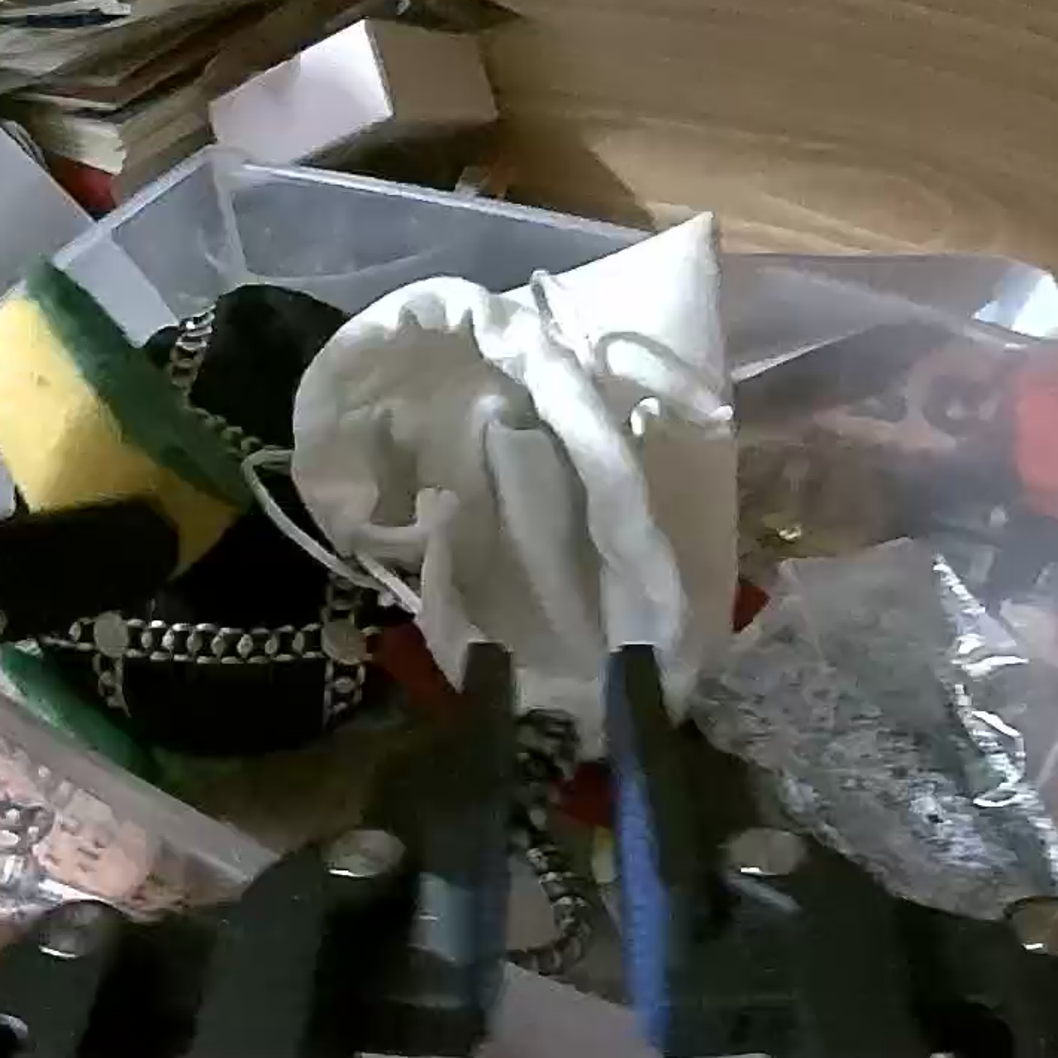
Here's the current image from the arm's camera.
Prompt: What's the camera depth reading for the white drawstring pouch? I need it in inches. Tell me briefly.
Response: 5.8 inches.

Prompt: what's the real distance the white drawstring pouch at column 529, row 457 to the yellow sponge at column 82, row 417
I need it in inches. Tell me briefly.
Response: ~2.9 inches

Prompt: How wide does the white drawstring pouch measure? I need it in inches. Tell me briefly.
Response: 2.8 inches

